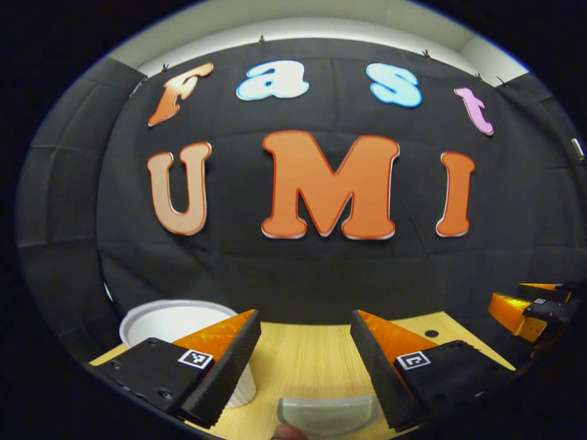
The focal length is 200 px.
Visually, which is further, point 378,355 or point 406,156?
point 406,156

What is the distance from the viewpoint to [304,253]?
32.7 cm

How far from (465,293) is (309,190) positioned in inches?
18.86

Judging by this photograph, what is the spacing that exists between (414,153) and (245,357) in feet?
1.262

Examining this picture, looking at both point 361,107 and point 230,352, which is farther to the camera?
point 361,107

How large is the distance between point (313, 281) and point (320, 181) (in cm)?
19.7

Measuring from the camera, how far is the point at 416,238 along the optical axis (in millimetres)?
307

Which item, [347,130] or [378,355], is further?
[347,130]

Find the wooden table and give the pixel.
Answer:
(307, 360)

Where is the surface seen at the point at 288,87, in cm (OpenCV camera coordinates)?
(-1.3, -26.7, 27.3)

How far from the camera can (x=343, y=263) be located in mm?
324

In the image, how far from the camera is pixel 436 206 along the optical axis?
29.3 cm

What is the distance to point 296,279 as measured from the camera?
33.5 centimetres

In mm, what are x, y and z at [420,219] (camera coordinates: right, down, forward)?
(228, -3, 300)

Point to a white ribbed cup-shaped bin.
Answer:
(169, 317)

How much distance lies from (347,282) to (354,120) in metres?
0.324

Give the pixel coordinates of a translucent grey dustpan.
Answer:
[323, 414]

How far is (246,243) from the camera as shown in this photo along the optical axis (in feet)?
1.099

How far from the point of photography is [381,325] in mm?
98

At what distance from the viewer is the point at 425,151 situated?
10.89 inches
